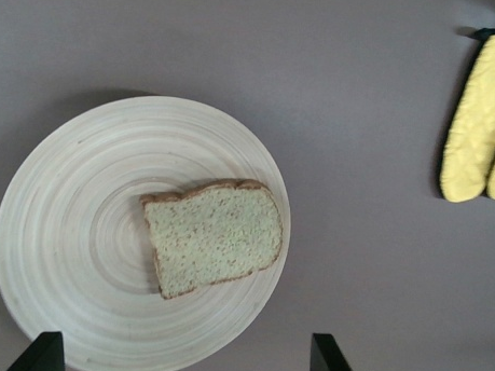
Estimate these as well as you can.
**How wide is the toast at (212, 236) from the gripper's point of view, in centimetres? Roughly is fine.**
Roughly 14 centimetres.

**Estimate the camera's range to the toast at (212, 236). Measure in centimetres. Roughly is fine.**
I'd estimate 45 centimetres.

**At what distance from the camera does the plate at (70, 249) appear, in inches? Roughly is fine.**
About 16 inches from the camera.

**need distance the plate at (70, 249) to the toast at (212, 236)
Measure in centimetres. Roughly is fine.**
Straight line: 15 centimetres.

